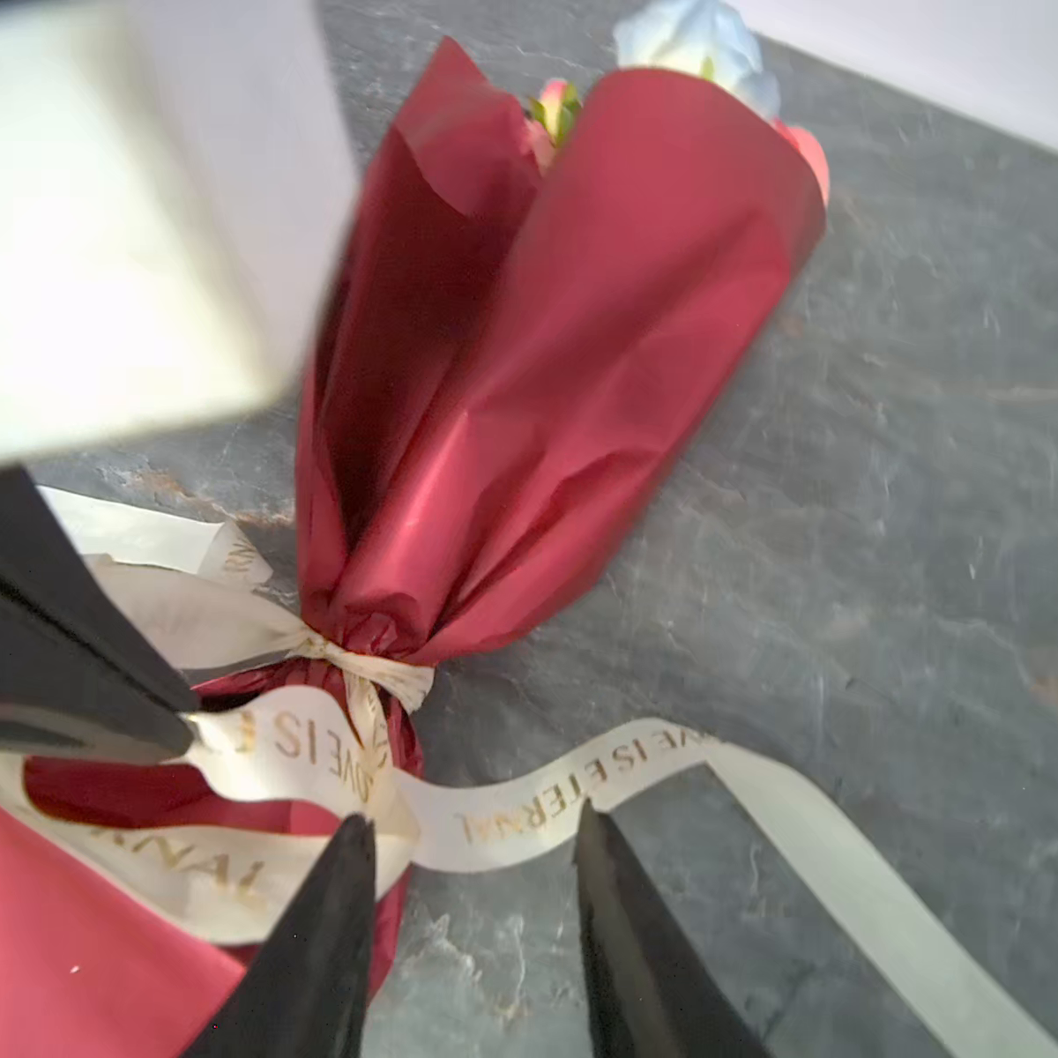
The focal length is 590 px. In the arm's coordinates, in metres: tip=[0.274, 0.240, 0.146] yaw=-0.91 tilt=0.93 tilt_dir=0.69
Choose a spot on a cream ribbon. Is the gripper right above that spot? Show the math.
Cream ribbon: pixel (534, 806)
Going straight down, the gripper lands at: (484, 834)
Offset right in the image: about 0.019 m
Offset up in the image: about 0.008 m
Image right, in the arm's axes = (cos(yaw), sin(yaw)) = (cos(-0.91), sin(-0.91)) = (0.614, -0.790)
Image up, in the arm's axes = (-sin(yaw), cos(yaw)) = (0.790, 0.614)
Move = offset right * image right + offset up * image up = 0.019 * (0.614, -0.790) + 0.008 * (0.790, 0.614) = (0.018, -0.010) m
Goal = tip + move = (0.274, 0.240) + (0.018, -0.010) = (0.292, 0.230) m
Distance to move = sqrt(0.018^2 + (-0.010)^2) = 0.021 m
Lined up (within 0.02 m)? 0.021 >= 0.02, so no
